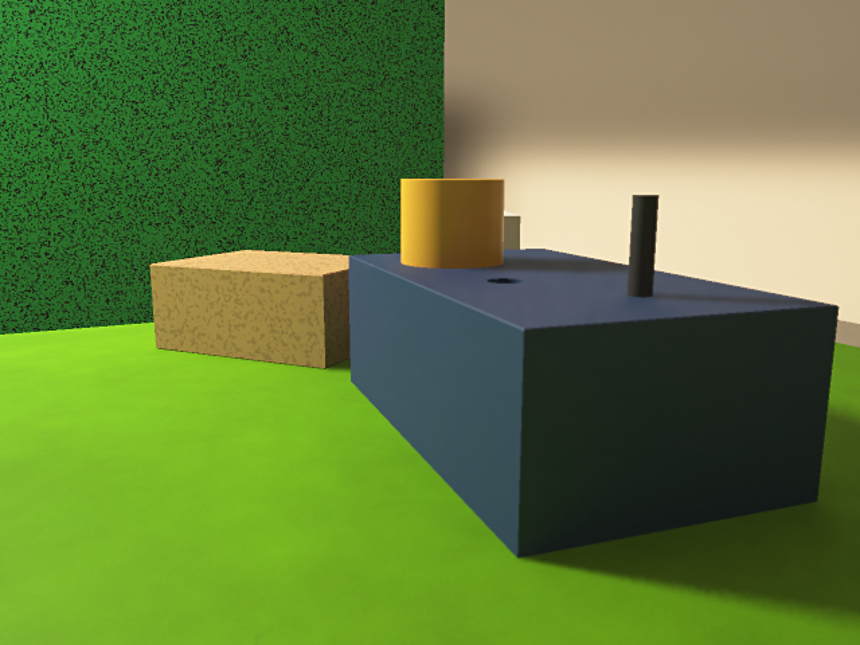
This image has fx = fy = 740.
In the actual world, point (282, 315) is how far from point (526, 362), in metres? 0.249 meters.
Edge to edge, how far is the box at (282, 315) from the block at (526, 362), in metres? 0.029 meters.
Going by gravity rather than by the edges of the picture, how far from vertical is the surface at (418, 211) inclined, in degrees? 0 degrees.
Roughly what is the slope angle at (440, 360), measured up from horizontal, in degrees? 90 degrees.
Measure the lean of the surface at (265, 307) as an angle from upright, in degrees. 0 degrees.
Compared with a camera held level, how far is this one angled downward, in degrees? 11 degrees.
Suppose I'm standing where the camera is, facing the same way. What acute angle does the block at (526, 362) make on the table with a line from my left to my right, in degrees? 70 degrees.
